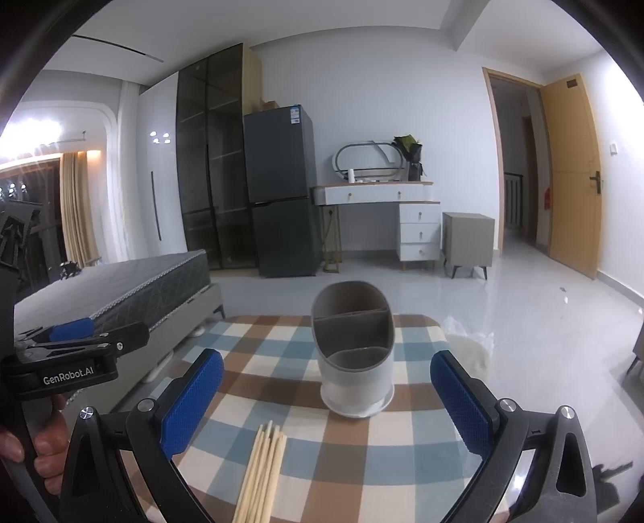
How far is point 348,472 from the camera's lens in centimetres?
23.9

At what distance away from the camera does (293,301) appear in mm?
1598

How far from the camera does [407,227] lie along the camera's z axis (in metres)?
1.822

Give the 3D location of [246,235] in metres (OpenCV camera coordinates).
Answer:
(-0.712, -0.387, 2.054)

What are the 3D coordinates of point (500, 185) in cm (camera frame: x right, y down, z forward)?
(172.6, -94.1, 191.5)

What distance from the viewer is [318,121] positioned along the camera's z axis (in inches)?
78.72

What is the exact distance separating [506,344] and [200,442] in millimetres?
1201

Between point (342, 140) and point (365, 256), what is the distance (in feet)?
3.761

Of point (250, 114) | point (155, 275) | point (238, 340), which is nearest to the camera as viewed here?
point (238, 340)

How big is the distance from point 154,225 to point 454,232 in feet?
9.268

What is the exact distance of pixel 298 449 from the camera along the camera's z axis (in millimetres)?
277

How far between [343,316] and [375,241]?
213.7 centimetres

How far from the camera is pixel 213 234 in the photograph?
6.864 ft

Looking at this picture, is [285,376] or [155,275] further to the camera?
[155,275]

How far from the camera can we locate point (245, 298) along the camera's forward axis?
1679 millimetres

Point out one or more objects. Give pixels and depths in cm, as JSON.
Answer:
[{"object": "divided utensil holder", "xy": [354, 354], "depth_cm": 31.1}, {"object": "checked desk", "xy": [250, 345], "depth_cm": 52.9}]

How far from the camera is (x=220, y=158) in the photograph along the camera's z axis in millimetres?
1834

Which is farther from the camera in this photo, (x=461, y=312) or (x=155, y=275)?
(x=461, y=312)
